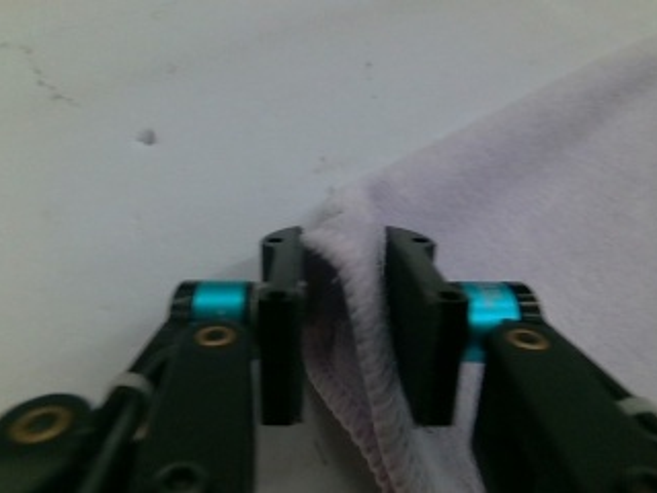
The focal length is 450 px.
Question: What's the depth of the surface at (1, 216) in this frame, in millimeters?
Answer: It's about 114 mm away.

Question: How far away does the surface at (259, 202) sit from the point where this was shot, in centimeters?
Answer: 12.8 cm, roughly.

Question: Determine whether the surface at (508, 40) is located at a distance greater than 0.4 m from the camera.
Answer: no

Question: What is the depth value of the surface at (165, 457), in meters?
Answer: 0.046 m or so.

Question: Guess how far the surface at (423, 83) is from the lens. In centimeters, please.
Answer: 16.6 cm.

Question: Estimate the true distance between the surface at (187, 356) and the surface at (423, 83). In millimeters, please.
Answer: ~140 mm

